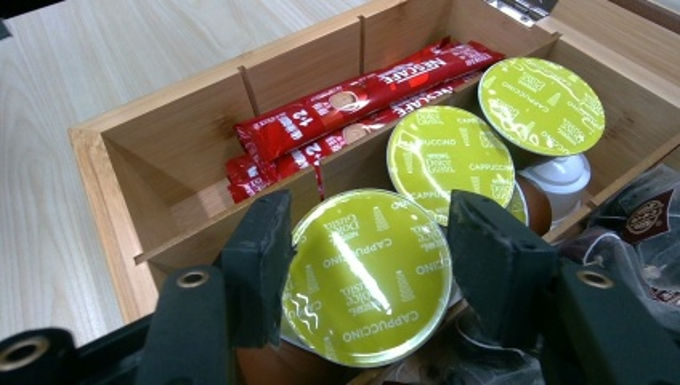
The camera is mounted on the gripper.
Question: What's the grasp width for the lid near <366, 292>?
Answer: 39 mm

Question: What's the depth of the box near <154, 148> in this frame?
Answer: 170 mm

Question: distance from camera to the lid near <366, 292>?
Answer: 83 mm

